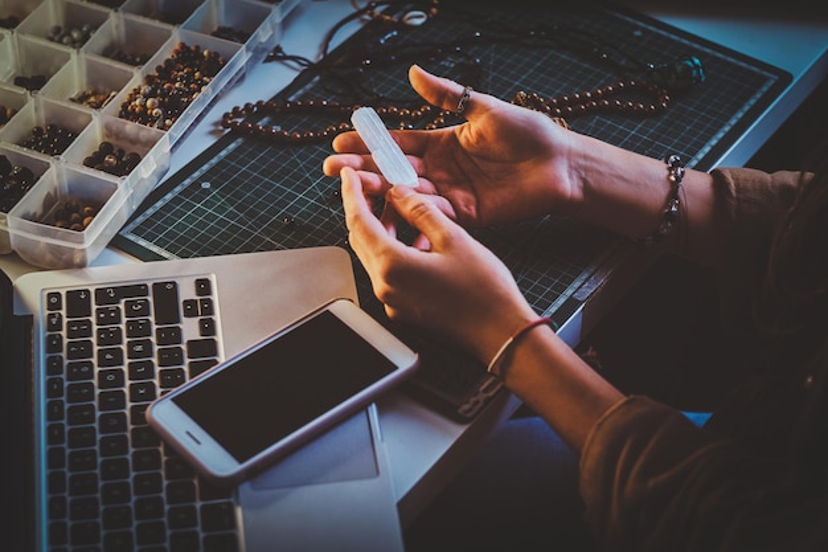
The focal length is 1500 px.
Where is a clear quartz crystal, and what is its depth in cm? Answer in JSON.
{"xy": [384, 147], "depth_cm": 99.6}
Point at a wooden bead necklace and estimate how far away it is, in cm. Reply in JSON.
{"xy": [435, 115], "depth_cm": 109.8}
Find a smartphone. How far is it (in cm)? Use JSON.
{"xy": [282, 392], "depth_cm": 88.4}
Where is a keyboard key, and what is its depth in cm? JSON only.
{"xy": [119, 293], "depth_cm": 93.8}
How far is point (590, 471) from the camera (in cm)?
86.8
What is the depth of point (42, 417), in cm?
88.0
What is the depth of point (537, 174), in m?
1.006
